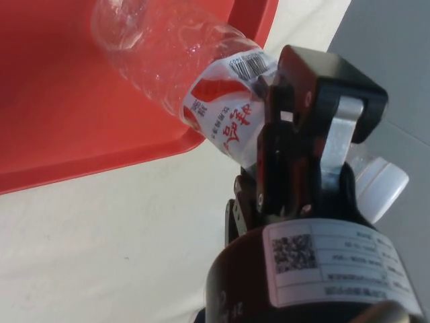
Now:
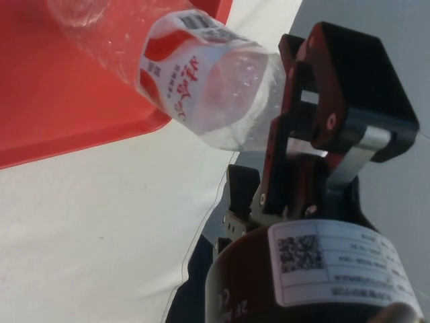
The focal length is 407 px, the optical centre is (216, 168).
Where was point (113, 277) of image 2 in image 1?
[136, 298]
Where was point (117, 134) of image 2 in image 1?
[150, 154]
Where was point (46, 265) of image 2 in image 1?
[71, 284]
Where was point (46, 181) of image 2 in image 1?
[76, 199]
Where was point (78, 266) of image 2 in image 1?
[102, 286]
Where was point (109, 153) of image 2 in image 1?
[140, 173]
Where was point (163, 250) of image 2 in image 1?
[187, 272]
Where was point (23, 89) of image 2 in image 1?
[61, 107]
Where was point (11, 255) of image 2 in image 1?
[37, 273]
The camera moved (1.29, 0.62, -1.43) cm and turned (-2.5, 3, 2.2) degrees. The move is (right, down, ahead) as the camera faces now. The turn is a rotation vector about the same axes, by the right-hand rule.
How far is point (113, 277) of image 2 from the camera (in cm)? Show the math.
Same point in image 1: (136, 298)
Lens distortion: small
With the camera's turn undone = (136, 298) rotated by (2.5, -3, -2.2) degrees = (120, 283)
Parallax in x = 120 − 113 = 7 px, too small to triangulate
Estimated depth ≈ 64.5 cm
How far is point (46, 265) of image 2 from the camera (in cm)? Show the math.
Same point in image 1: (71, 284)
Lens distortion: small
With the camera's turn undone = (71, 284) rotated by (2.5, -3, -2.2) degrees = (53, 273)
Parallax in y = 273 − 265 = 8 px, too small to triangulate
Estimated depth ≈ 49.2 cm
